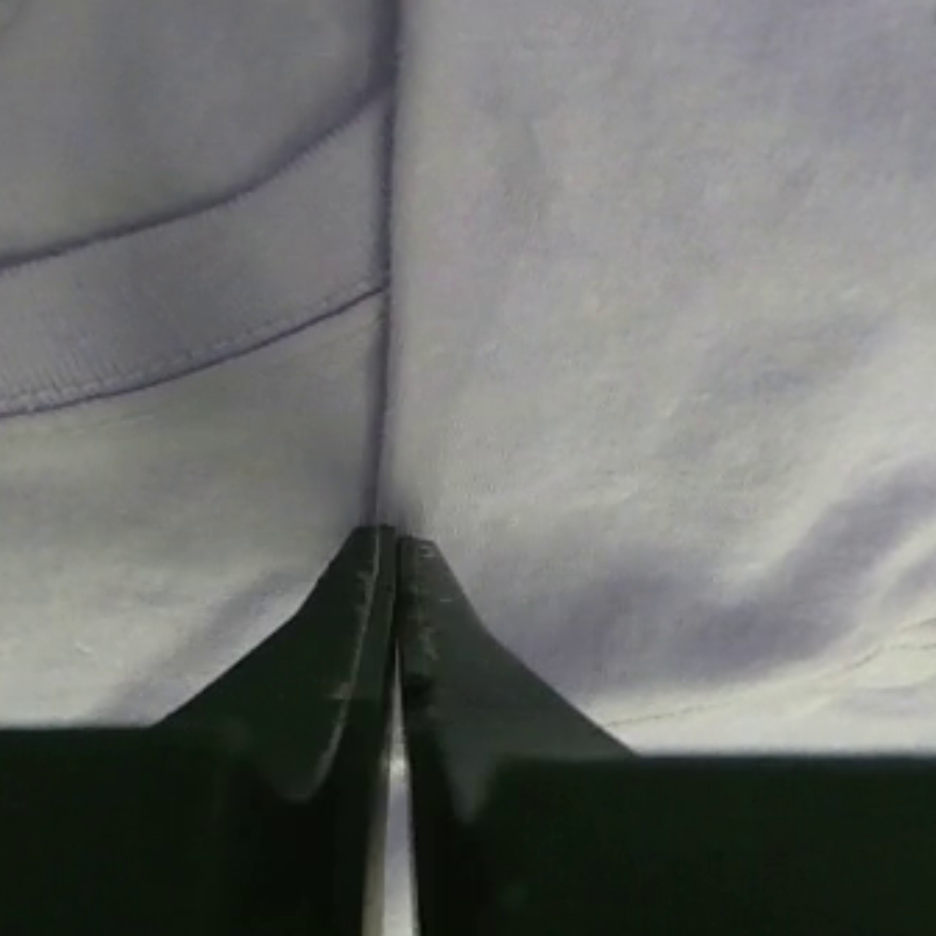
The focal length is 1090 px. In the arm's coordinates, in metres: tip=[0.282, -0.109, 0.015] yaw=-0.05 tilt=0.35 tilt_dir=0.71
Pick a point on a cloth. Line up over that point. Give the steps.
Cloth: pixel (695, 185)
Where the gripper would land: (392, 554)
Offset right in the picture ≈ 0.034 m
Offset up in the picture ≈ 0.053 m
Picture right, in the arm's axes = (cos(yaw), sin(yaw)) = (cos(-0.05), sin(-0.05)) = (0.999, -0.050)
Picture up, in the arm's axes = (-sin(yaw), cos(yaw)) = (0.050, 0.999)
Move = offset right × picture right + offset up × picture up = 0.034 × (0.999, -0.050) + 0.053 × (0.050, 0.999) = (0.037, 0.051) m
Target = tip + move = (0.282, -0.109) + (0.037, 0.051) = (0.319, -0.058) m
Length of the move = √(0.037² + 0.051²) = 0.063 m
Lined up before moving (within 0.02 m)? 0.063 ≥ 0.02, so no
